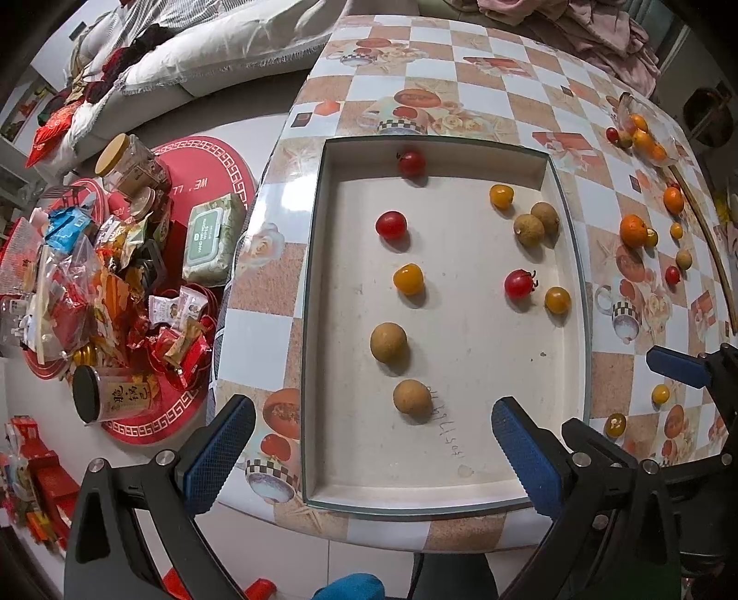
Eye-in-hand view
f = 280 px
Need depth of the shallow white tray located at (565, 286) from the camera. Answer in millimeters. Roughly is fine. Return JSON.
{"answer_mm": 199}
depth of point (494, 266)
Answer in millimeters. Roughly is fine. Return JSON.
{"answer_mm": 213}
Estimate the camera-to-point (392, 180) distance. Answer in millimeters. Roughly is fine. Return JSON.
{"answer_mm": 235}
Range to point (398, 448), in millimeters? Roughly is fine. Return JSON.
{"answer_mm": 195}
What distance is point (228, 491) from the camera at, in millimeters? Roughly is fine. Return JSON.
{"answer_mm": 199}
